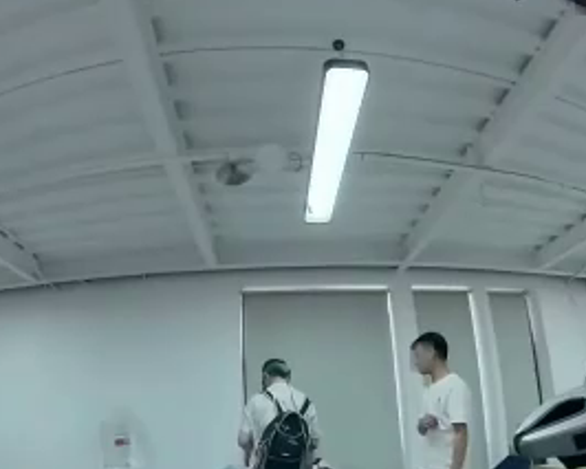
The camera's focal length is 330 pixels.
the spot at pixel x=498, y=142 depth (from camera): 2.04m
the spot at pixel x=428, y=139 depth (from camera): 2.35m
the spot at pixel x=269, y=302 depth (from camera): 3.54m
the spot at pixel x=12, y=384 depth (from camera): 2.84m
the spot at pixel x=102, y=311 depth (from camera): 3.31m
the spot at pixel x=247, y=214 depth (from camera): 3.06m
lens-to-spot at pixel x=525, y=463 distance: 1.69m
